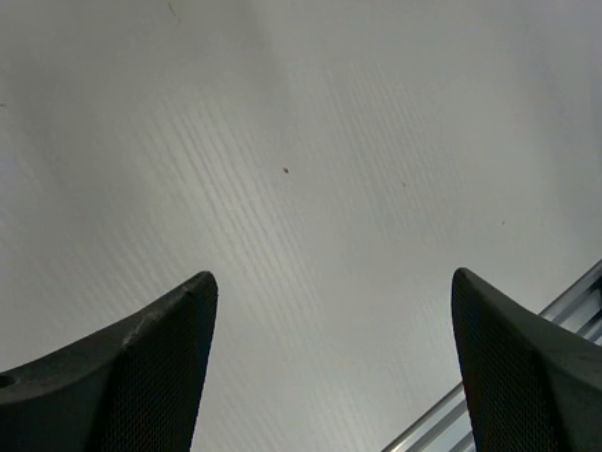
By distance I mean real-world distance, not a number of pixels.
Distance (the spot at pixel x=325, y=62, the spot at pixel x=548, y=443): 251 mm
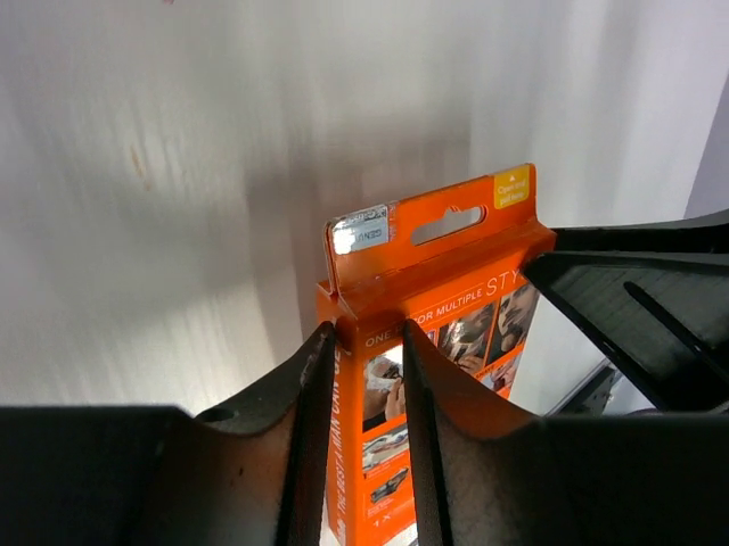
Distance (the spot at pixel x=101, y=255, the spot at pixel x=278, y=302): 63 mm
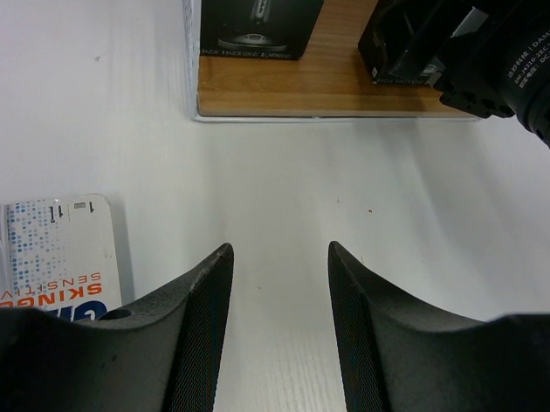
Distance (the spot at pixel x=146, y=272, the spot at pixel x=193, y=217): 49 mm
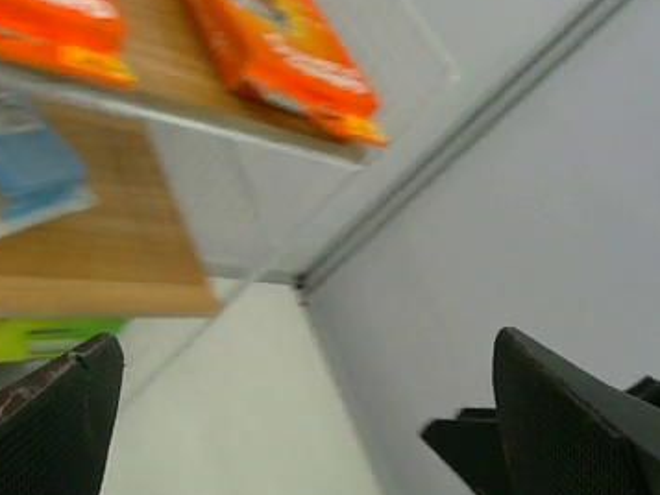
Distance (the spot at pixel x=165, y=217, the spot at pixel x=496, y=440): 291 mm
